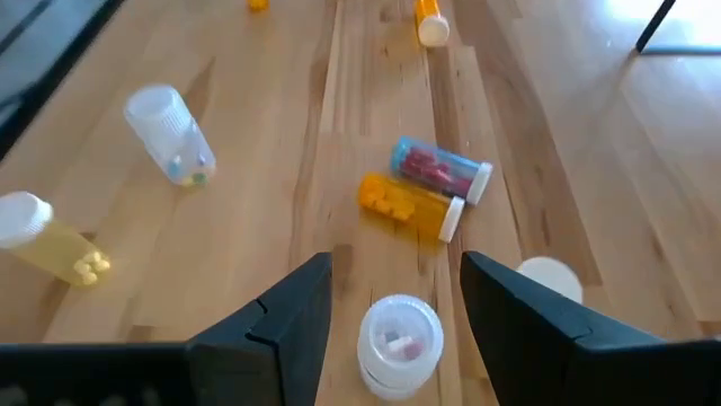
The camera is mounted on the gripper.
(1) sideways offset the yellowish bottle at (x=421, y=209) vs gripper
(in centimeters) Digits only. Positive means right.
Solution: 2.1
(2) How much farther forward along the tool axis is the yellowish bottle at (x=421, y=209) than the fingertips in centimeters? Digits only.
Solution: 10.6
